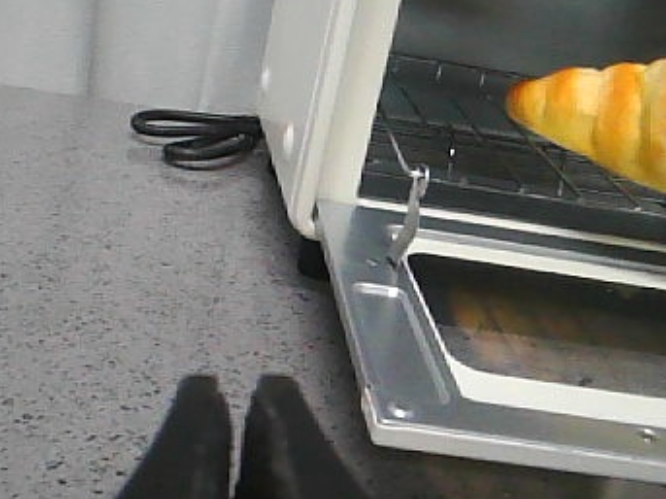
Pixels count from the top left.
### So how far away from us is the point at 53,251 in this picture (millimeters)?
411 mm

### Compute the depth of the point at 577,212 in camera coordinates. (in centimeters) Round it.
46 cm

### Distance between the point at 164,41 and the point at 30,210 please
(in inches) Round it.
10 in

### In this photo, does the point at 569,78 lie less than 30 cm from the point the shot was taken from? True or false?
false

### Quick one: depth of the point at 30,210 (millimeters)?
445 mm

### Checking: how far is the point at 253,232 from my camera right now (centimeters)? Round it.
48 cm

